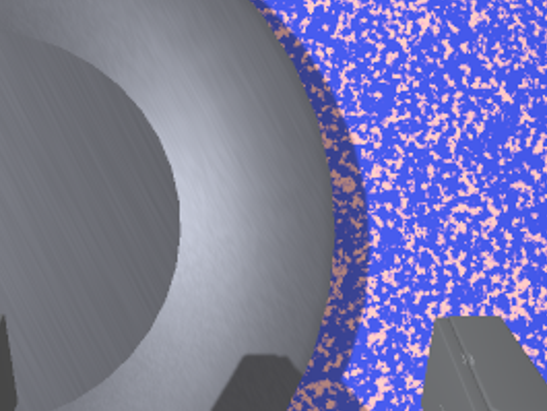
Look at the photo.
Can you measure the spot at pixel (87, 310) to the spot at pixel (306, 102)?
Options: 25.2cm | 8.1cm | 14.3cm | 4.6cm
8.1cm

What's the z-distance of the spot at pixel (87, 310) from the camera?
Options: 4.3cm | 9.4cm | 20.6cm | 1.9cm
20.6cm

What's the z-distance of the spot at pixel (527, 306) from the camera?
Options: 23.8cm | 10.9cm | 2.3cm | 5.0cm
23.8cm

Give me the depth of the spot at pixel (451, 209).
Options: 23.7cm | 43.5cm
23.7cm

